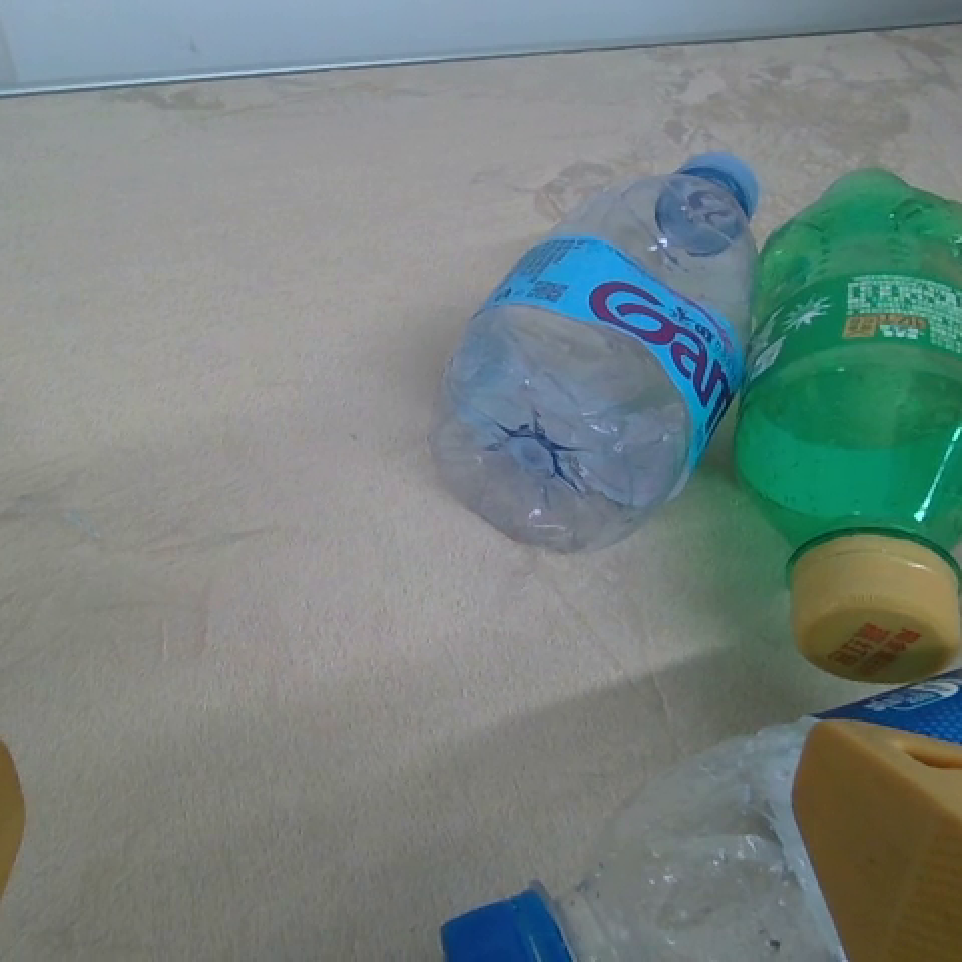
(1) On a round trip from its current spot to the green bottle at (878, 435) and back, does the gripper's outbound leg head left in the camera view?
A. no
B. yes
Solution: A
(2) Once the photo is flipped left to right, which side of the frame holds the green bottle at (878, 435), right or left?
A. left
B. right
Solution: A
